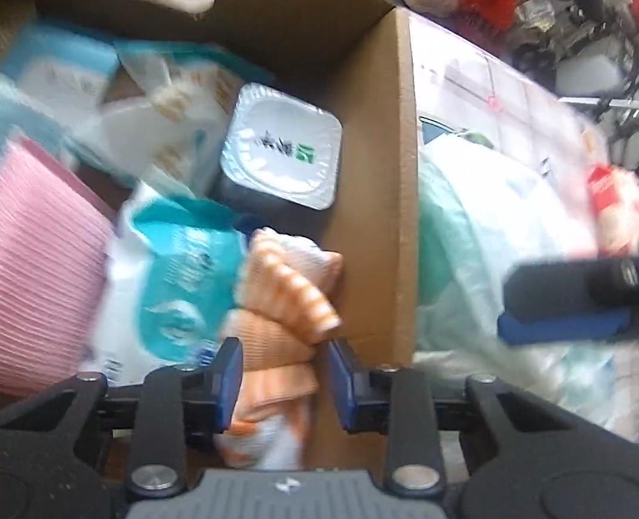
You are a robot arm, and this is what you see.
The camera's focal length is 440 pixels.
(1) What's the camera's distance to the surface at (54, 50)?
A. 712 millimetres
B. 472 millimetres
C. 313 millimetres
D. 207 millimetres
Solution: D.
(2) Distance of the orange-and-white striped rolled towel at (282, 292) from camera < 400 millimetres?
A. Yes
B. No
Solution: A.
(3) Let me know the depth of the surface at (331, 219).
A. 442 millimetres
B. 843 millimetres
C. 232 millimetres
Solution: C.
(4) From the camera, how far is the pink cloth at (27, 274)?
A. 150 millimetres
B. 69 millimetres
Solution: A.
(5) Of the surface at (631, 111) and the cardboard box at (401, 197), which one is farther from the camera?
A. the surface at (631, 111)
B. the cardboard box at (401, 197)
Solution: A.
